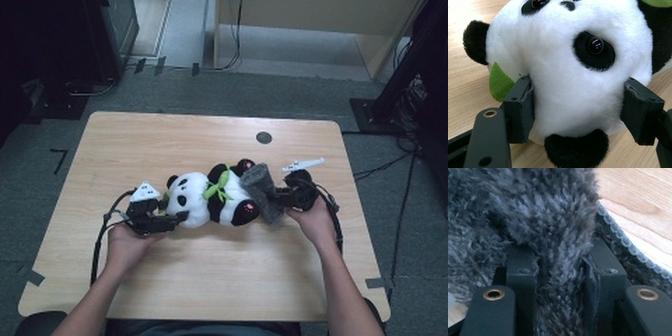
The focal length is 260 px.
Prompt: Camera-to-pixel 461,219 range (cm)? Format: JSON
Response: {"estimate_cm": 9.3}

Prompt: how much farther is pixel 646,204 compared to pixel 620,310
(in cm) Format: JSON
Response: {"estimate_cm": 9.4}

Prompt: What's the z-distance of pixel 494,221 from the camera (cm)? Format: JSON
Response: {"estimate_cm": 9.6}

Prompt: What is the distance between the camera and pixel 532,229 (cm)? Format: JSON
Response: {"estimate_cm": 8.7}

